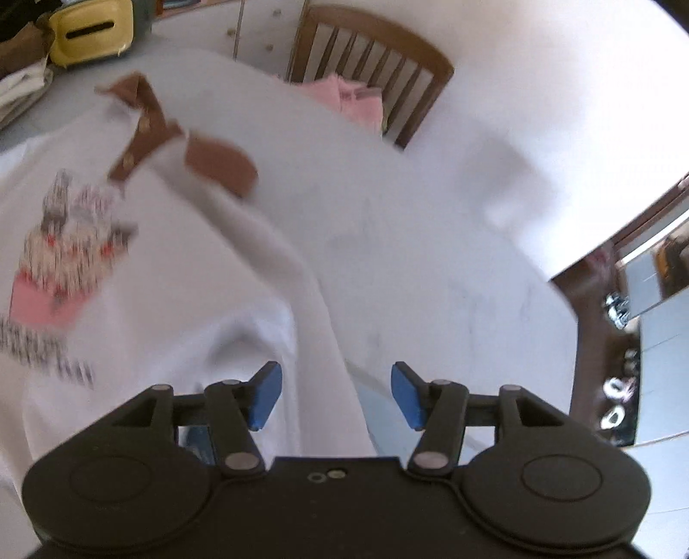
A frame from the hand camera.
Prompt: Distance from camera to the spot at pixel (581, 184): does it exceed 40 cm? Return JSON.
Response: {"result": true}

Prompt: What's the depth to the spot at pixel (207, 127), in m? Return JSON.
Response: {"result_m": 0.316}

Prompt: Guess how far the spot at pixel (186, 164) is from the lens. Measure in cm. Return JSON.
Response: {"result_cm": 23.5}

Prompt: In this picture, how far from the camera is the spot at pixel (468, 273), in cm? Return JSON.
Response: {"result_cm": 32.1}

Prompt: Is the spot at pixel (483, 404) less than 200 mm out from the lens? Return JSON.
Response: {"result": true}

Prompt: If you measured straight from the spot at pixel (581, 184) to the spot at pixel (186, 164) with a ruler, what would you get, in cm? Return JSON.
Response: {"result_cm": 106.2}

